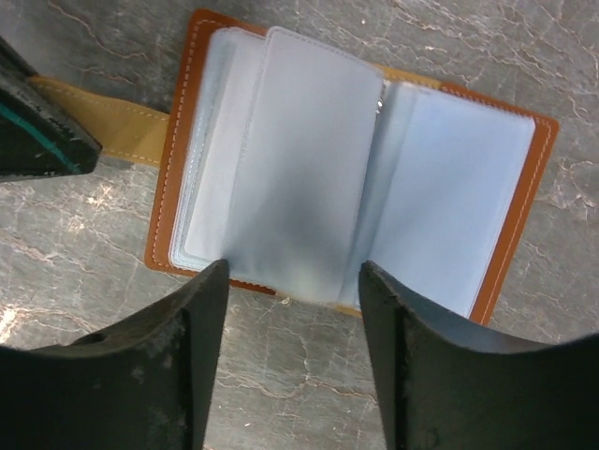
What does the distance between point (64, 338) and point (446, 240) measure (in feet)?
0.565

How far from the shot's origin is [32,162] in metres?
0.110

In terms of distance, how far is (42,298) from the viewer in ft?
0.513

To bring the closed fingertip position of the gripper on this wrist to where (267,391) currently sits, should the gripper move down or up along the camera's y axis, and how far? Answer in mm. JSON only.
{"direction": "down", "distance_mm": 61}

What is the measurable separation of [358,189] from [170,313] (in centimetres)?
8.4

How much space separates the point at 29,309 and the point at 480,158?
0.201 metres

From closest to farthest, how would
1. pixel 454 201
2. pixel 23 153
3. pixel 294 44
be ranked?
1. pixel 23 153
2. pixel 294 44
3. pixel 454 201

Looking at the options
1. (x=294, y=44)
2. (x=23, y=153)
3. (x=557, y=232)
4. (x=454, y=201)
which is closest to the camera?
(x=23, y=153)

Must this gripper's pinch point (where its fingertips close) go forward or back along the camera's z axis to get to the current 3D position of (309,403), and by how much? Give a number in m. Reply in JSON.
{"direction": "forward", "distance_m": 0.029}

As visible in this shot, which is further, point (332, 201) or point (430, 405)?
point (332, 201)

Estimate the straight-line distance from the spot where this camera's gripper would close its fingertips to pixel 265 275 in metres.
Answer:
0.011

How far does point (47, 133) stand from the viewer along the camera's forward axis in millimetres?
106

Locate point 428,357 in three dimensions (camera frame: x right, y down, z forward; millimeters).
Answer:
(26, 26, 73)

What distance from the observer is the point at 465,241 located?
0.155 m

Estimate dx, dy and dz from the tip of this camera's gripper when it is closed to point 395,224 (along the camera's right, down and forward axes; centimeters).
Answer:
(4.2, -1.8, 0.1)

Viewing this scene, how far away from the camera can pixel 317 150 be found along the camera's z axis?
0.136 m

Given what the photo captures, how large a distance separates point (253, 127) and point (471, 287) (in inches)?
4.50

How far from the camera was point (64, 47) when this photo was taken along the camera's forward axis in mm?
138

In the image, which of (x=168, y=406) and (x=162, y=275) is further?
(x=162, y=275)

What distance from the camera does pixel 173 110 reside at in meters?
0.139

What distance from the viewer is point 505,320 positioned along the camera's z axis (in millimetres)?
179

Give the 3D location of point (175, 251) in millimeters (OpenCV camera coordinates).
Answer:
(-50, 10, 149)

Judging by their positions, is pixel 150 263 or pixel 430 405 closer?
pixel 430 405

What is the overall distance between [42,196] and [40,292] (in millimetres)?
42

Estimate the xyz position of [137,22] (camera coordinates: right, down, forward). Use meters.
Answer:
(-0.061, -0.078, 0.138)

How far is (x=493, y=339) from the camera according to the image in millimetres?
71

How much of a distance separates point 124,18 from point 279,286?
0.119 meters
